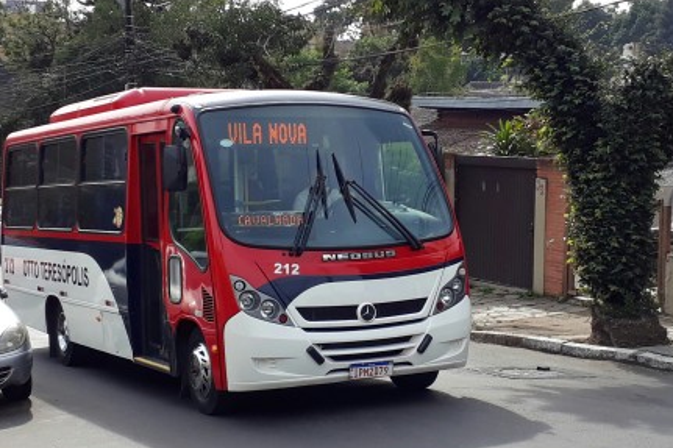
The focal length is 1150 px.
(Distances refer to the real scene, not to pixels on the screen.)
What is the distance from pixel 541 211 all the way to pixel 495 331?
15.3ft

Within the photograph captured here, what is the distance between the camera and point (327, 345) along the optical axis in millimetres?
9616

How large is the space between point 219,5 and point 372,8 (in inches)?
794

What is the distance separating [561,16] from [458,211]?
9.25 metres

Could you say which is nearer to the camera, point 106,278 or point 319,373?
point 319,373

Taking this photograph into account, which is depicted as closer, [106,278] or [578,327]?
[106,278]

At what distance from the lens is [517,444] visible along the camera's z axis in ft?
29.0

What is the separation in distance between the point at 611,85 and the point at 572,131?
2.38 ft

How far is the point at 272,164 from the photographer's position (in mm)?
10113

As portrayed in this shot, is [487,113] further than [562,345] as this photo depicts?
Yes

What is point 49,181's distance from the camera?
14.5 meters

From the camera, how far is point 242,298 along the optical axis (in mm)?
9608

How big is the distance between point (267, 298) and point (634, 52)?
690 centimetres

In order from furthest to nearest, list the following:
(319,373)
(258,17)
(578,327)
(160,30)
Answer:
(160,30)
(258,17)
(578,327)
(319,373)

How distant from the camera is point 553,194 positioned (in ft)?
66.0

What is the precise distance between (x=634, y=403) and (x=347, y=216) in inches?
128

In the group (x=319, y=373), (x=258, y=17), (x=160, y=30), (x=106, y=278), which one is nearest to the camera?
(x=319, y=373)

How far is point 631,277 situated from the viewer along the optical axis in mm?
13832

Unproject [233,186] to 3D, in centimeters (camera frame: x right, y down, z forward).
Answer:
(-90, -33, 1004)

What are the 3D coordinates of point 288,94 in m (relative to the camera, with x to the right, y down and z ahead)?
(-0.45, -1.19, 10.58)

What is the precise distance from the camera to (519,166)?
20.9 metres

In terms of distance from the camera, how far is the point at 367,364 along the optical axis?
9.72 metres

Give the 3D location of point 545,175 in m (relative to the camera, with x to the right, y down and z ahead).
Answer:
(3.67, -0.85, 20.16)
